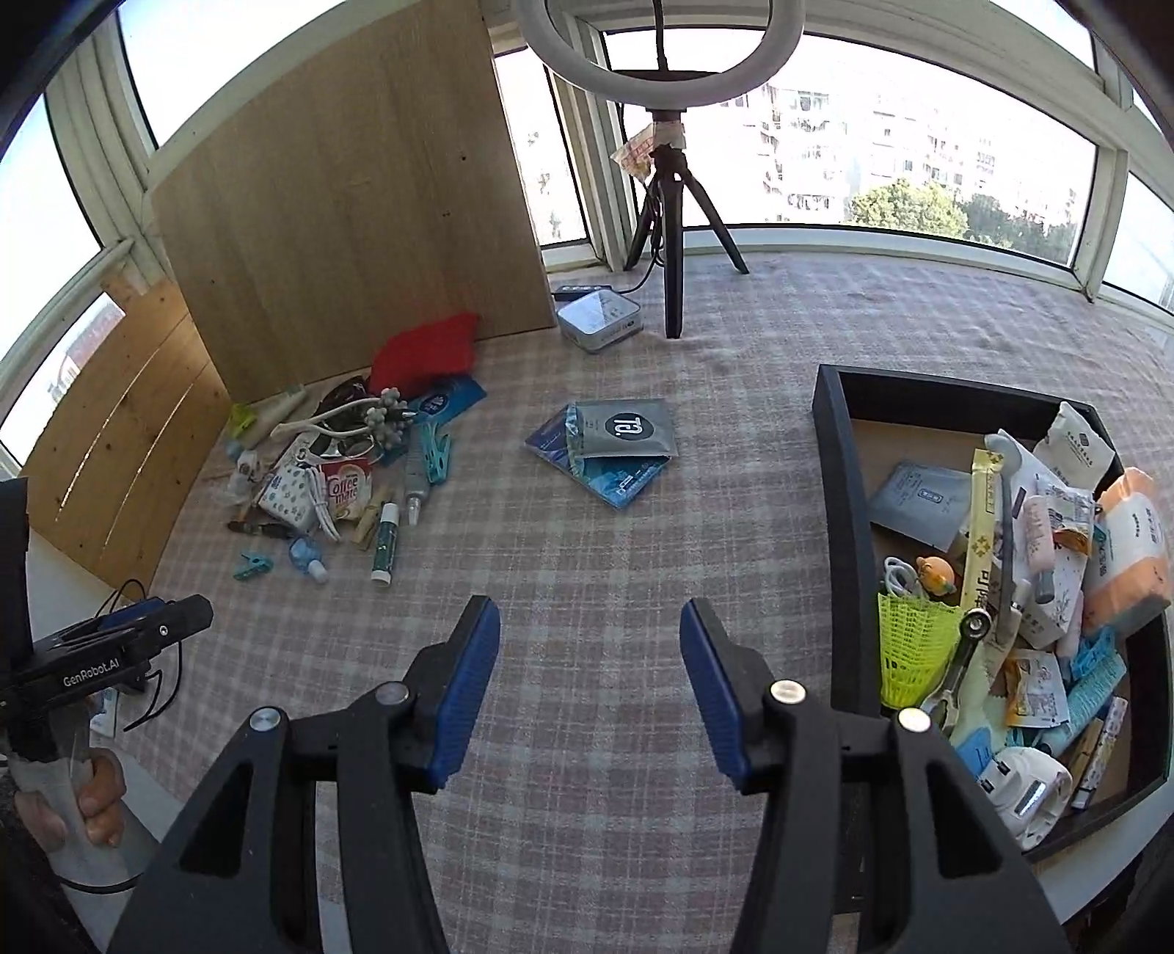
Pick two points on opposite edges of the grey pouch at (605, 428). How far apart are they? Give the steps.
Actual span ~ 8.3 cm
Edge pixels: (566, 429), (672, 427)
Span in the image = sqrt((672 - 566)**2 + (429 - 427)**2) = 106 px
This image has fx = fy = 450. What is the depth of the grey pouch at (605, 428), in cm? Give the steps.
Distance from the camera = focal length * actual span / span in the image = 450 * 8.3 / 106 = 35.2 cm
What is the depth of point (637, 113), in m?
0.39
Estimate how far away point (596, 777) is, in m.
0.22
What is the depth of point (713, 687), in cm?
8.4
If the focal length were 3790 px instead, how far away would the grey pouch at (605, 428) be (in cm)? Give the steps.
Distance from the camera = focal length * actual span / span in the image = 3790 * 8.3 / 106 = 296.8 cm
